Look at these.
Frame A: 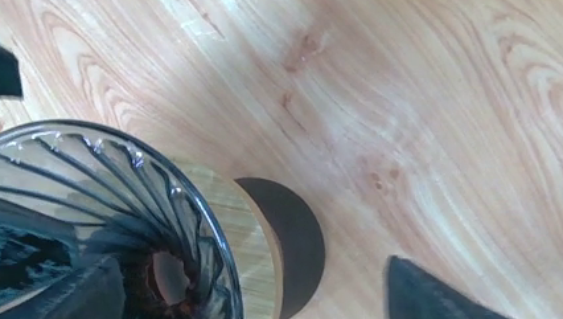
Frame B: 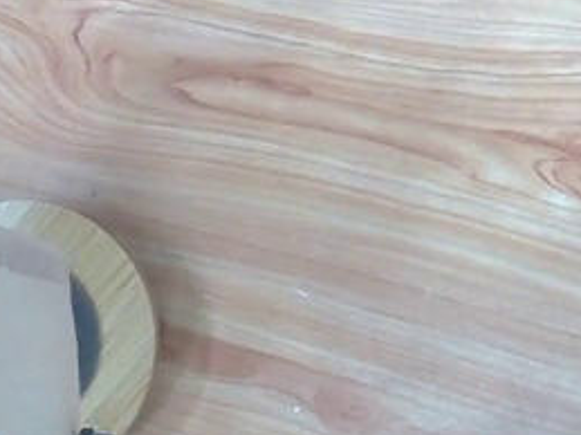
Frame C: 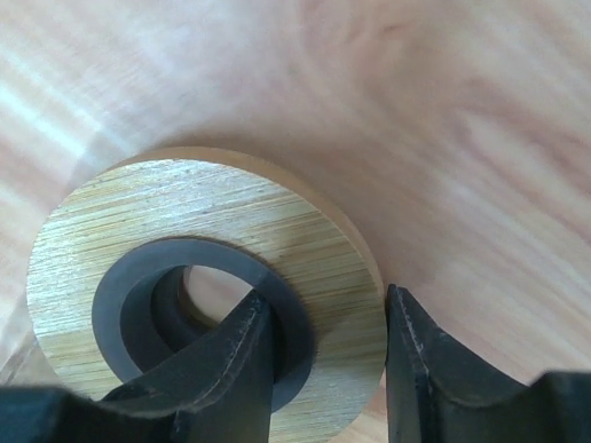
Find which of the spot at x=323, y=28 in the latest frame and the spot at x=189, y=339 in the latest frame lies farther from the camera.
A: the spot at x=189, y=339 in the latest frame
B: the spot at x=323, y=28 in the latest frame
A: the spot at x=189, y=339 in the latest frame
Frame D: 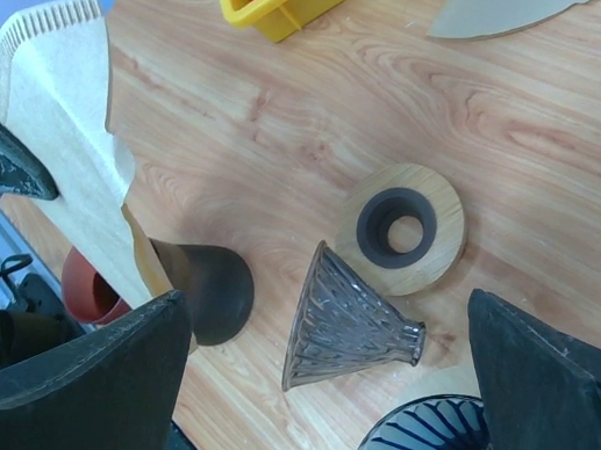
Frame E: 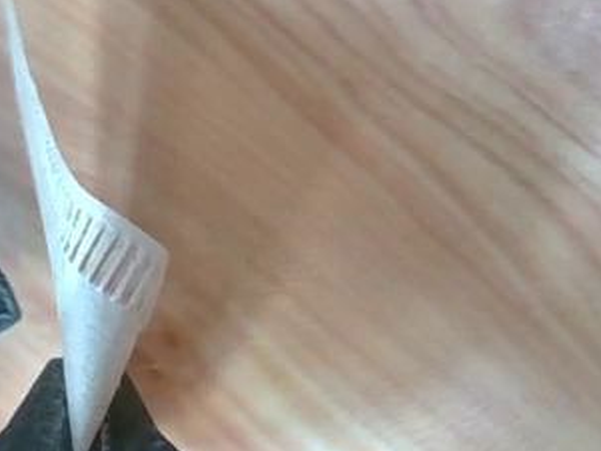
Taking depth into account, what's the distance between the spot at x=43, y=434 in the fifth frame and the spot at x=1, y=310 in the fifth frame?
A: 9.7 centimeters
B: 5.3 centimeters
A: 9.7 centimeters
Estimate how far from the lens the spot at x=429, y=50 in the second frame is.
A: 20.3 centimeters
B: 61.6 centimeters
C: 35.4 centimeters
C: 35.4 centimeters
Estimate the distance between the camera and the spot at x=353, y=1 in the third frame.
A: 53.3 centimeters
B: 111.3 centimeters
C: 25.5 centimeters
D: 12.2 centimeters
D: 12.2 centimeters
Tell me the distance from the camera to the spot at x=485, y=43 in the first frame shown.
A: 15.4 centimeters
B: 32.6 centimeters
B: 32.6 centimeters
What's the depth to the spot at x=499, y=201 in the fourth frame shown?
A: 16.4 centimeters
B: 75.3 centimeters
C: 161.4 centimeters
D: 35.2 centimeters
D: 35.2 centimeters
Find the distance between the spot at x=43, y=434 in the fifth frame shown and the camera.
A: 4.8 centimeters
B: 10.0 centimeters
B: 10.0 centimeters
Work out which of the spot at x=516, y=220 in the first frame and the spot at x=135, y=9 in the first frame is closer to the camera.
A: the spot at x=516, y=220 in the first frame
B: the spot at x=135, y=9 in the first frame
A: the spot at x=516, y=220 in the first frame
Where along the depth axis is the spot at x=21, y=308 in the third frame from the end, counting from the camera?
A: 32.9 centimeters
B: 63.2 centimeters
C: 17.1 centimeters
C: 17.1 centimeters
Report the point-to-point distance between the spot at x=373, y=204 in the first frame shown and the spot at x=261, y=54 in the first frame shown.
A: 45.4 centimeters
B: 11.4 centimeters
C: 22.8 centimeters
B: 11.4 centimeters
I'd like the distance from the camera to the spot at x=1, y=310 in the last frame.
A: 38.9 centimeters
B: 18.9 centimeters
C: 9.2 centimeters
B: 18.9 centimeters
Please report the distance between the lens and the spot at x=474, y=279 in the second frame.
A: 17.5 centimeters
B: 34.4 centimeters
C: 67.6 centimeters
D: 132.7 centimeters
B: 34.4 centimeters
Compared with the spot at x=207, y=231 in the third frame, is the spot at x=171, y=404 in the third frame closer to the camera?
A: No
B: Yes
B: Yes
